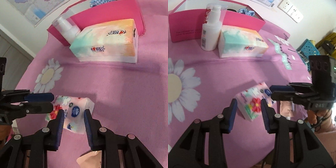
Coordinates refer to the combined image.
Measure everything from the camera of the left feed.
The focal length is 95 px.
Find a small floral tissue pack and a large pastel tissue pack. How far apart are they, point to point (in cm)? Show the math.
Small floral tissue pack: pixel (73, 102), depth ≈ 14.1 cm
Large pastel tissue pack: pixel (106, 40), depth ≈ 12.8 cm
Offset across the image ≈ 10.7 cm
Depth offset = 14.1 - 12.8 = 1.3 cm
Straight-line distance = sqrt(offset across the image^2 + depth offset^2) = sqrt(10.7^2 + 1.3^2) = 10.8 cm
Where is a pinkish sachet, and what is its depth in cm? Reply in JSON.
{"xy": [92, 162], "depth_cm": 9.3}
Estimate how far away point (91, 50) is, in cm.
15.9
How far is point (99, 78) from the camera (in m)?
0.17
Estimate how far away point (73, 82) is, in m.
0.20
